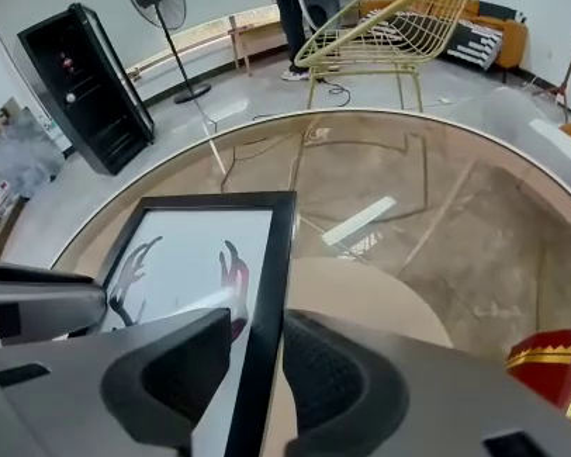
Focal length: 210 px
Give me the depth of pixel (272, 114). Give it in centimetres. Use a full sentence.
Looking through the camera, pixel (272, 114) is about 117.7 centimetres away.
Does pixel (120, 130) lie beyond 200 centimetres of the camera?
No.
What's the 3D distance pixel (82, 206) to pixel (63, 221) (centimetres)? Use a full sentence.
As the crow flies, pixel (82, 206) to pixel (63, 221) is 18.4 centimetres.
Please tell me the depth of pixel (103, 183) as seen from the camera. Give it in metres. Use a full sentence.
Relative to the camera, pixel (103, 183) sits at a depth of 1.117 metres.
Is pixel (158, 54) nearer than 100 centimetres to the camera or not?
No.
